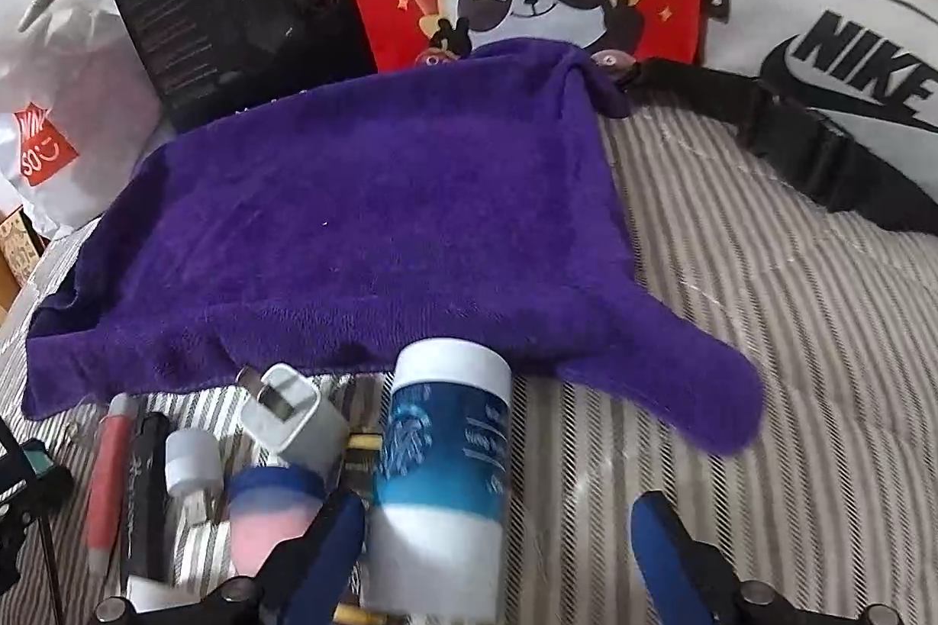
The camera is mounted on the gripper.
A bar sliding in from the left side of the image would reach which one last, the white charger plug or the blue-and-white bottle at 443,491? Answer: the blue-and-white bottle
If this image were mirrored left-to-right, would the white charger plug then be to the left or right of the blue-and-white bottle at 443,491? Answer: right
